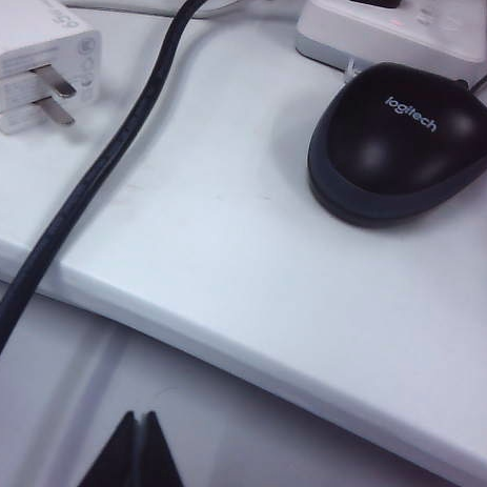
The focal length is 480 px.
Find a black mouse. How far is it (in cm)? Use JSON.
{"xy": [404, 140], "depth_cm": 16.5}
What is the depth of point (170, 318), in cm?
14.0
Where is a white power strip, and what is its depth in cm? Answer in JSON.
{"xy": [388, 25], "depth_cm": 23.2}
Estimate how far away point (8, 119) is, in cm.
17.1
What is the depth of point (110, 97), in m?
0.199
